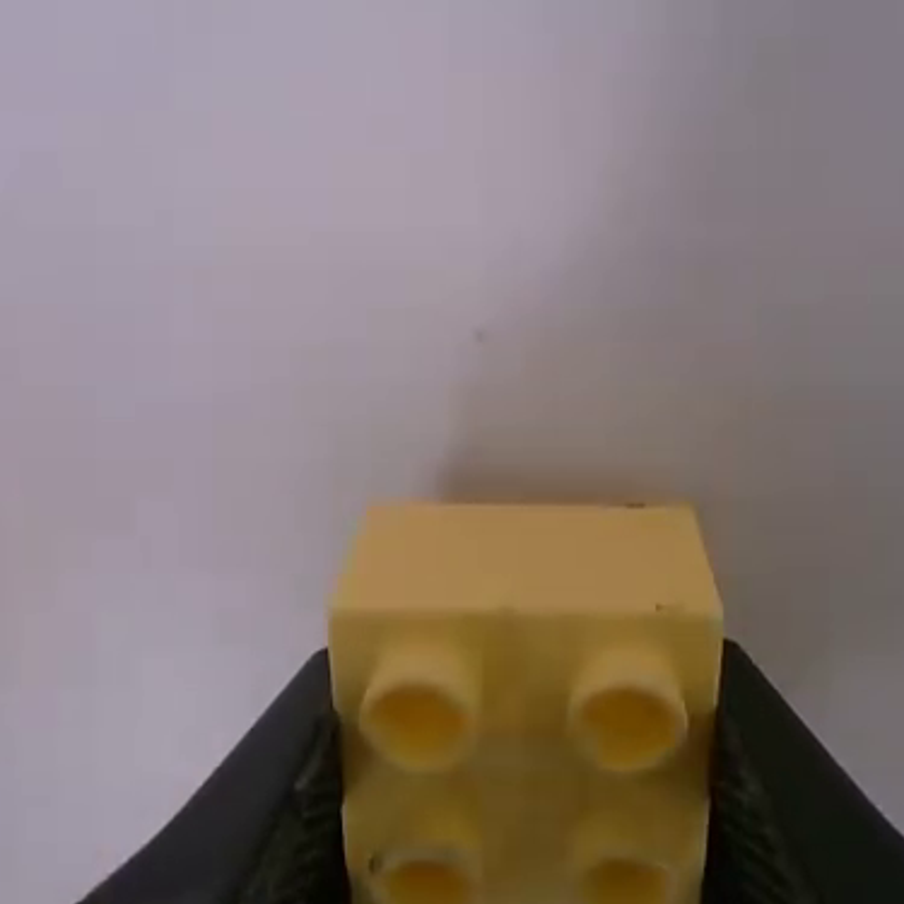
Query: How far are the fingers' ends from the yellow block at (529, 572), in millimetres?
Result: 22 mm
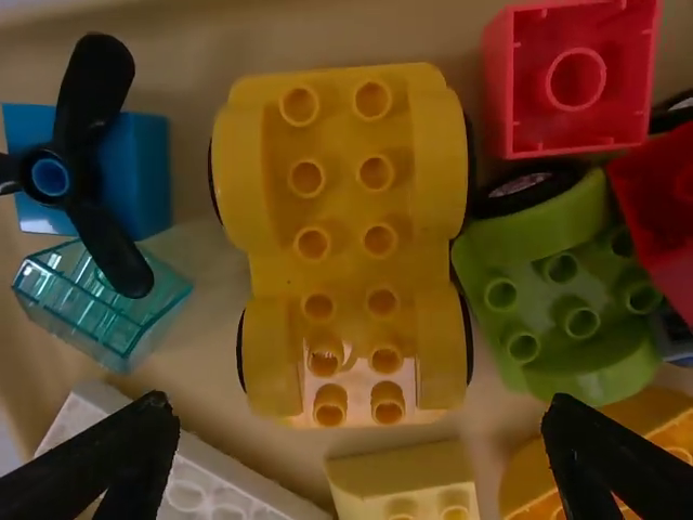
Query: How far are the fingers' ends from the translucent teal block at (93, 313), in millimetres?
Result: 72 mm
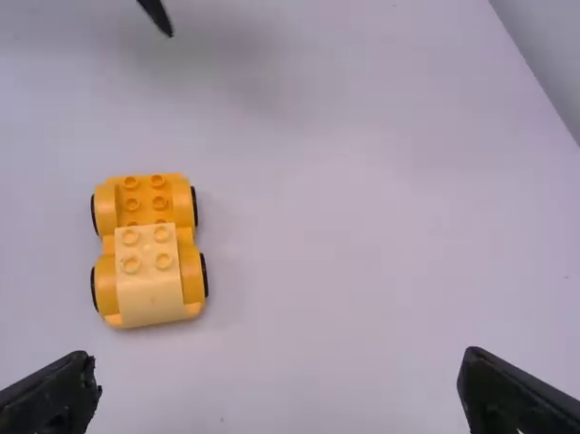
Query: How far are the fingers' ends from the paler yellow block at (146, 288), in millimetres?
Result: 115 mm
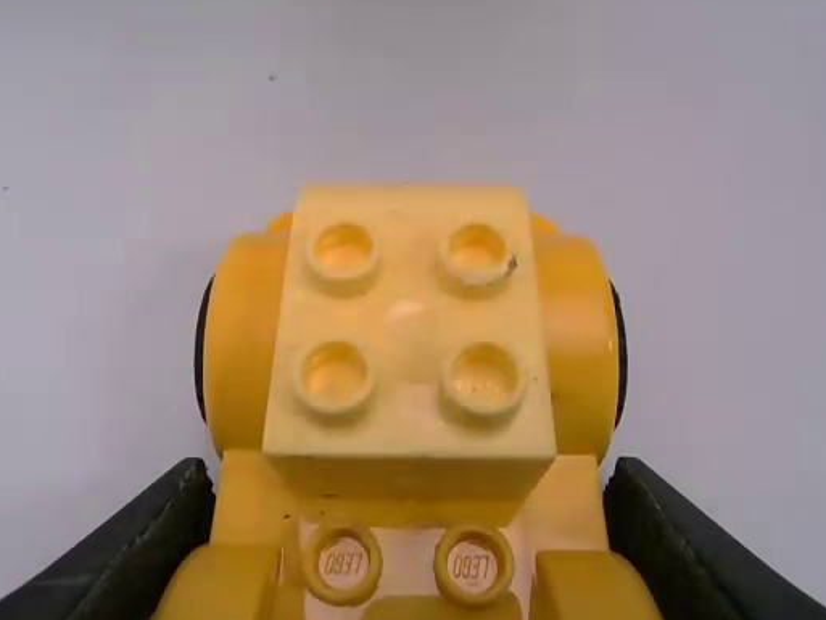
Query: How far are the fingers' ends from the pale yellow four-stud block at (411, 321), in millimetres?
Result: 34 mm
